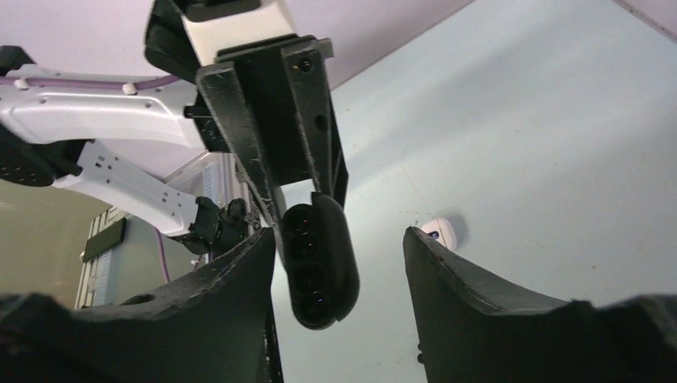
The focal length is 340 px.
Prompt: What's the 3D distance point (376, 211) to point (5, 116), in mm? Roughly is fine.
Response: ~462 mm.

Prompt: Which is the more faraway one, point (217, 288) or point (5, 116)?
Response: Point (5, 116).

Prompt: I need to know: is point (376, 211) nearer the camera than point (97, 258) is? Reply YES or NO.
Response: YES.

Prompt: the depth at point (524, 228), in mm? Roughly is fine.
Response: ~455 mm.

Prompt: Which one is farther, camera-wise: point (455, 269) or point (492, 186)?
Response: Point (492, 186).

